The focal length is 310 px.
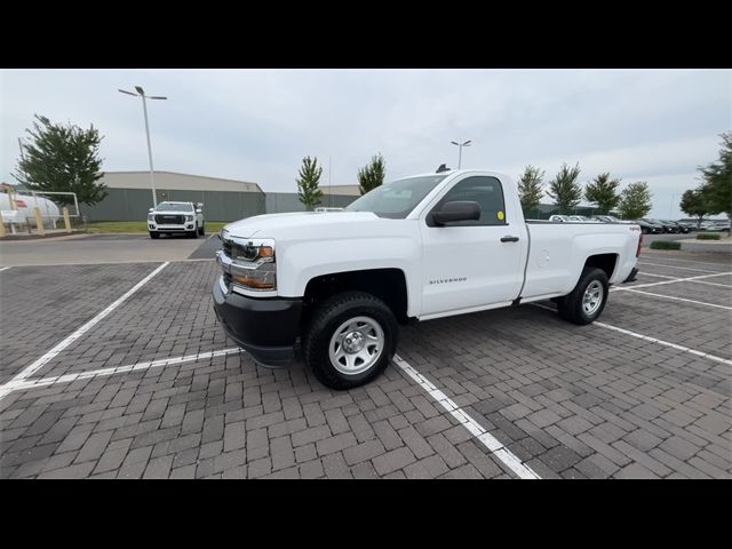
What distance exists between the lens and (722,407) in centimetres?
269

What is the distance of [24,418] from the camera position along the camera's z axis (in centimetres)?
243

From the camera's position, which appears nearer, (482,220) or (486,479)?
(486,479)

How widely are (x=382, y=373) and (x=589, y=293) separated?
139 inches

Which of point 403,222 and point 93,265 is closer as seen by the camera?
point 403,222

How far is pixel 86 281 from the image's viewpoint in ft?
22.1

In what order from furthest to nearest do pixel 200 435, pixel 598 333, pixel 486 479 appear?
pixel 598 333 → pixel 200 435 → pixel 486 479

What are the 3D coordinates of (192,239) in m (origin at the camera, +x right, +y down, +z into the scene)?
(-8.71, -1.75, 15.45)

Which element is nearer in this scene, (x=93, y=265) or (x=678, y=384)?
(x=678, y=384)

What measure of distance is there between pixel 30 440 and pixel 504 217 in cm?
458

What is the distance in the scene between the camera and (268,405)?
263cm

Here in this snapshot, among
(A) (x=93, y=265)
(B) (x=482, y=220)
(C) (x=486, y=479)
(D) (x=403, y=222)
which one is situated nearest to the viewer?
(C) (x=486, y=479)

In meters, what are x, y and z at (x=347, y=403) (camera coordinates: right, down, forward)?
(-0.16, 1.12, 2.67)

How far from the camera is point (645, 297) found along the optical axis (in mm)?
6316

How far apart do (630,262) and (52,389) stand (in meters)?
7.42

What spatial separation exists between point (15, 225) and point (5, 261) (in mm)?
10471

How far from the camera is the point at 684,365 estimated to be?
3439mm

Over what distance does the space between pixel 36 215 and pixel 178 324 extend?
1790cm

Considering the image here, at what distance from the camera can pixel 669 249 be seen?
16.4 meters

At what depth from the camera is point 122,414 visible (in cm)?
249

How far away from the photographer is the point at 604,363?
11.3 ft

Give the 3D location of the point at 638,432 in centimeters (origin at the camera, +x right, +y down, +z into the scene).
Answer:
(207, 120, 233)

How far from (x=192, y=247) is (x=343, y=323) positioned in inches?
473
